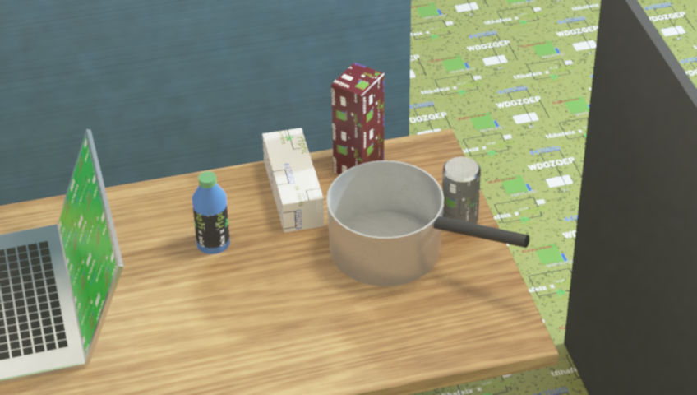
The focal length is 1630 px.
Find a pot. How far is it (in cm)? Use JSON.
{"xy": [393, 213], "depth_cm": 291.5}
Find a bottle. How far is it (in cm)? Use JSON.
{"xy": [210, 216], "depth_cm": 278.7}
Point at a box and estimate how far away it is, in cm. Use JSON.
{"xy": [357, 118], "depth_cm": 288.3}
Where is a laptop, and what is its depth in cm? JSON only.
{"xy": [59, 280], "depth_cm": 278.7}
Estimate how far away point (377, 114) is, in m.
2.929
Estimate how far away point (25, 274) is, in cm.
279.8
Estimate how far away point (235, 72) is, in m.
3.300
